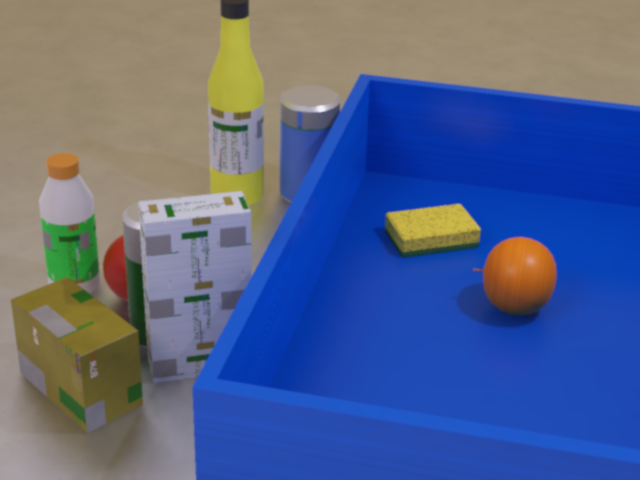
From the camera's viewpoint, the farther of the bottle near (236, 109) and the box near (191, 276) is the bottle.
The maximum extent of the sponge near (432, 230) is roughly 0.09 meters.
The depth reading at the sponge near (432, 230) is 1.23 meters.
